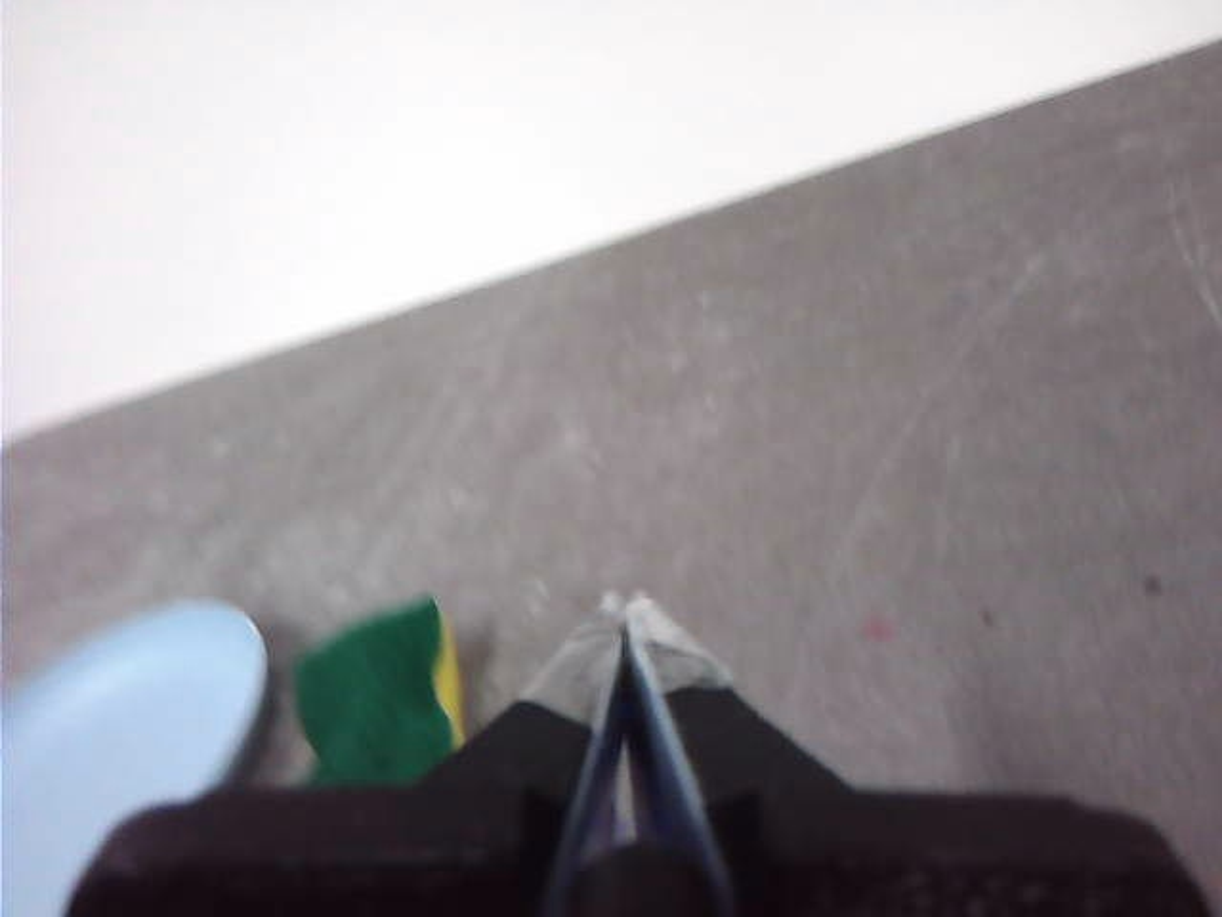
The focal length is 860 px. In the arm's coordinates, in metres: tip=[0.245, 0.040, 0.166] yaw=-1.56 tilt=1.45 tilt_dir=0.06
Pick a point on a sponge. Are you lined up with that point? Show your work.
Sponge: pixel (380, 690)
Going straight down, the gripper lands: below the image
Error right in the image ≈ -0.137 m
Error up in the image ≈ 0.145 m
Image right, in the arm's axes = (cos(yaw), sin(yaw)) = (cos(-1.56), sin(-1.56)) = (0.011, -1.000)
Image up, in the arm's axes = (-sin(yaw), cos(yaw)) = (1.000, 0.011)
Move = error right × image right + error up × image up = -0.137 × (0.011, -1.000) + 0.145 × (1.000, 0.011) = (0.143, 0.139) m
Goal = tip + move = (0.245, 0.040) + (0.143, 0.139) = (0.388, 0.179) m
Distance to move = √(0.143² + 0.139²) = 0.199 m
Lined up (within 0.02 m)? 0.199 ≥ 0.02, so no
